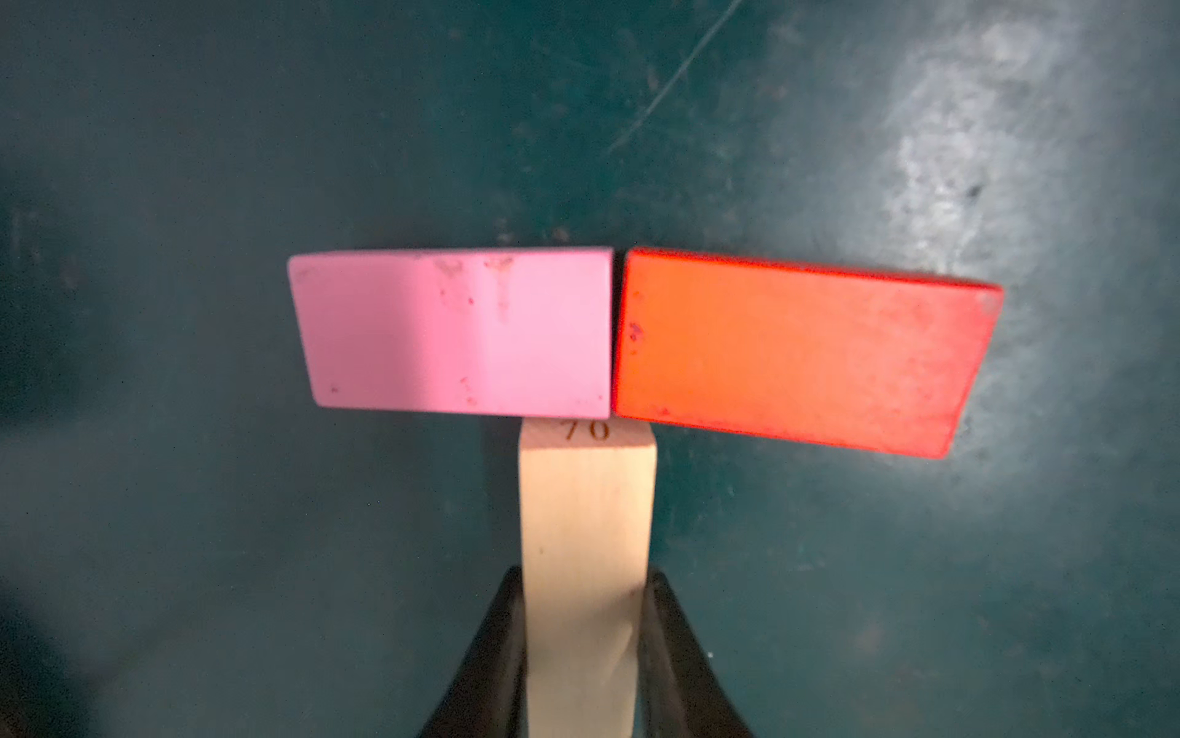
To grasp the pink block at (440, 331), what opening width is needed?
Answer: The pink block at (440, 331) measures 2.6 cm across.
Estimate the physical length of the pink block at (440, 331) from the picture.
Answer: Based on the photo, the length of the pink block at (440, 331) is estimated at 5.7 cm.
